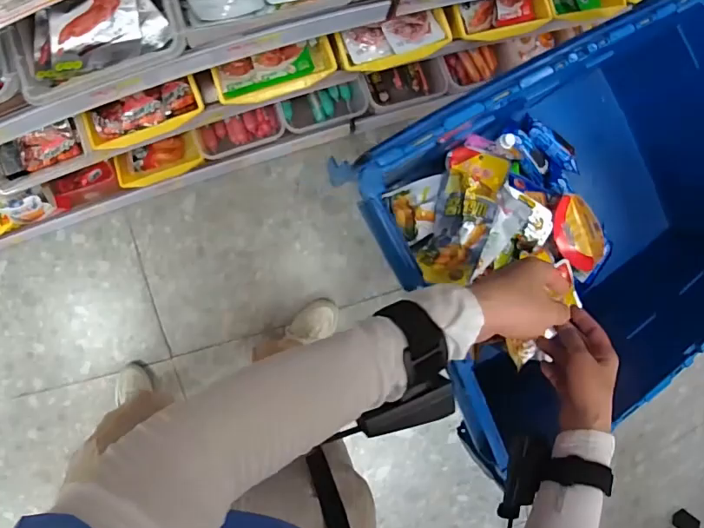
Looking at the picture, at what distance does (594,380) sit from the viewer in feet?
1.502

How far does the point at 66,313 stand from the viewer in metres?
1.166

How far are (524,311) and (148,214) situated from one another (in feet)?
3.374

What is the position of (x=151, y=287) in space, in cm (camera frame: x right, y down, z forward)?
(-46.8, 5.8, 119.0)

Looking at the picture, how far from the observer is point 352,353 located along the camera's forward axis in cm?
30.8

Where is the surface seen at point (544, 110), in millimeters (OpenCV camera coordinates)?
(325, -246, 814)

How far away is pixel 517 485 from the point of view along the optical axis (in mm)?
453

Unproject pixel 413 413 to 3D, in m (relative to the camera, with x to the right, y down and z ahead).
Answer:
(0.045, 0.103, 0.359)

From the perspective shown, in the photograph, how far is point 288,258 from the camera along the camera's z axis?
123.1 cm

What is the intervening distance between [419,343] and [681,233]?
745 millimetres

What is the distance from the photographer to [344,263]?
4.163ft

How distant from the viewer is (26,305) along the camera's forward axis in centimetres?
115.8

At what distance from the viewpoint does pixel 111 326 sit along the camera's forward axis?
3.946ft

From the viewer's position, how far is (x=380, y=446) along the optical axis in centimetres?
128.9
